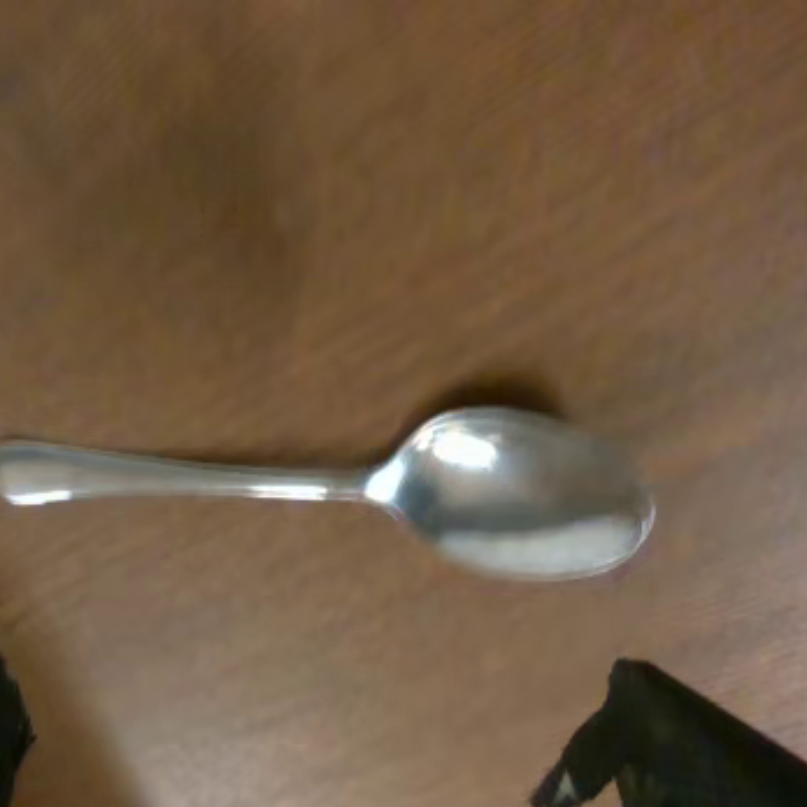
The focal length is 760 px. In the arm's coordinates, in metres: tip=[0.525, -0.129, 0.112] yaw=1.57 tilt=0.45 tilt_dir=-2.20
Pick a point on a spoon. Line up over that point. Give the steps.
Spoon: at (503, 484)
Spot straight below the gripper: (459, 488)
Gap right in the picture ≈ 0.011 m
Gap up in the picture ≈ 0.002 m
Picture right, in the arm's axes = (cos(yaw), sin(yaw)) = (cos(1.57), sin(1.57)) = (0.001, 1.000)
Picture up, in the arm's axes = (-sin(yaw), cos(yaw)) = (-1.000, 0.001)
Move = gap right * picture right + gap up * picture up = 0.011 * (0.001, 1.000) + 0.002 * (-1.000, 0.001) = (-0.002, 0.011) m
Goal = tip + move = (0.525, -0.129) + (-0.002, 0.011) = (0.523, -0.118) m
Length of the move = sqrt((-0.002)^2 + 0.011^2) = 0.011 m
Lined up before moving (within 0.02 m)? 0.011 < 0.02, so yes
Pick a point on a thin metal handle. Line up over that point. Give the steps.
Thin metal handle: at (43, 473)
Spot straight below the gripper: (459, 488)
Gap right in the picture ≈ -0.130 m
Gap up in the picture ≈ -0.008 m
Picture right, in the arm's axes = (cos(yaw), sin(yaw)) = (cos(1.57), sin(1.57)) = (0.001, 1.000)
Picture up, in the arm's axes = (-sin(yaw), cos(yaw)) = (-1.000, 0.001)
Move = gap right * picture right + gap up * picture up = -0.130 * (0.001, 1.000) + (-0.008) * (-1.000, 0.001) = (0.008, -0.130) m
Goal = tip + move = (0.525, -0.129) + (0.008, -0.130) = (0.533, -0.259) m
Length of the move = sqrt(0.008^2 + (-0.130)^2) = 0.130 m
Lined up before moving (within 0.02 m)? 0.130 >= 0.02, so no
